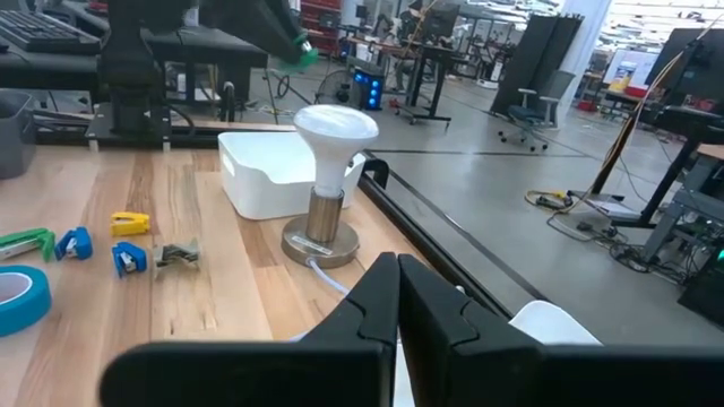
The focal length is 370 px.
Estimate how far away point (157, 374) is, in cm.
3.4
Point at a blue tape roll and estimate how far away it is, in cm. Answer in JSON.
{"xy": [26, 300], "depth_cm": 29.1}
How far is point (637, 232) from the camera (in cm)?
289.3
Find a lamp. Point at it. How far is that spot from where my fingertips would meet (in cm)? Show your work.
Where the fingertips would meet: at (398, 268), depth ~ 10.9 cm
Lamp: at (337, 130), depth ~ 37.7 cm
Forward = object depth - fingertip depth = 37.7 - 10.9 = 26.8 cm
Right of the fingertips ~ -3.6 cm
Down from the fingertips ~ -9.5 cm
Total distance = sqrt(forward**2 + right**2 + down**2) = sqrt(26.8**2 + (-3.6)**2 + (-9.5)**2) = 28.7 cm
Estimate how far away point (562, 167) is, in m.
4.233
